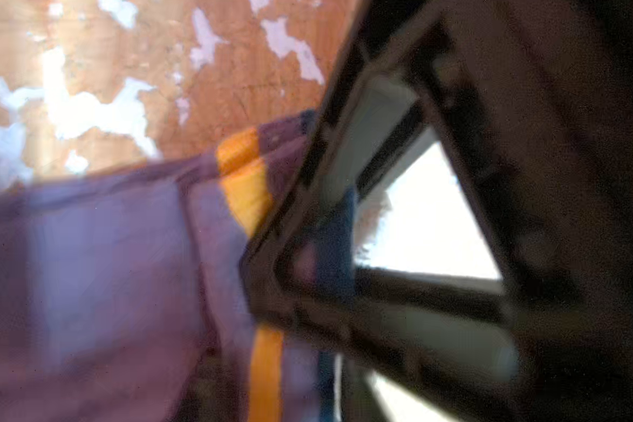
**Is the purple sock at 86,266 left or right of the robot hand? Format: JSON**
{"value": "left"}

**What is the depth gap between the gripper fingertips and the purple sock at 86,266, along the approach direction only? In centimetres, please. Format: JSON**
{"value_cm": 1.4}

